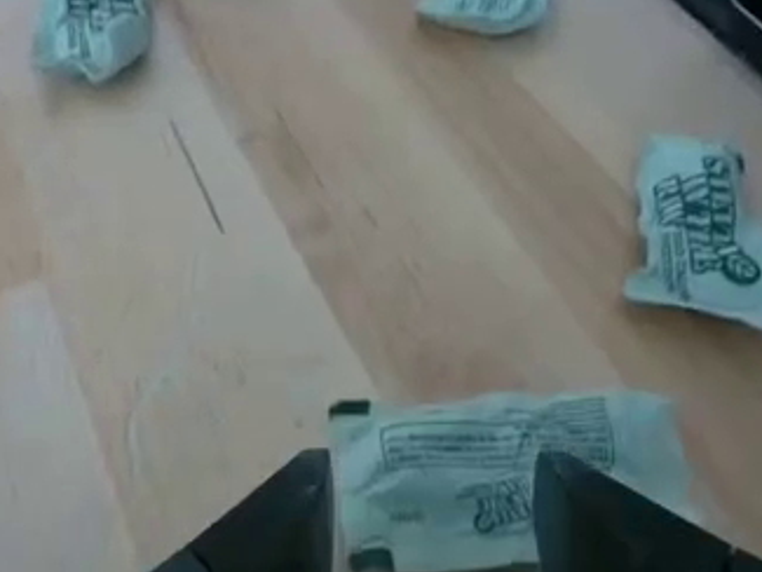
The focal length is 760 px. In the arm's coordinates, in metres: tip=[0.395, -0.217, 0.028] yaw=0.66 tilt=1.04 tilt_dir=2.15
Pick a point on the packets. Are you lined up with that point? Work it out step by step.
Packets: pixel (498, 474)
Spot straight below the gripper: (427, 510)
Error right in the image ≈ 0.011 m
Error up in the image ≈ 0.006 m
Image right, in the arm's axes = (cos(yaw), sin(yaw)) = (cos(0.66), sin(0.66)) = (0.790, 0.613)
Image up, in the arm's axes = (-sin(yaw), cos(yaw)) = (-0.613, 0.790)
Move = error right × image right + error up × image up = 0.011 × (0.790, 0.613) + 0.006 × (-0.613, 0.790) = (0.005, 0.011) m
Goal = tip + move = (0.395, -0.217) + (0.005, 0.011) = (0.400, -0.206) m
Distance to move = √(0.005² + 0.011²) = 0.012 m
Lined up (within 0.02 m)? 0.012 < 0.02, so yes
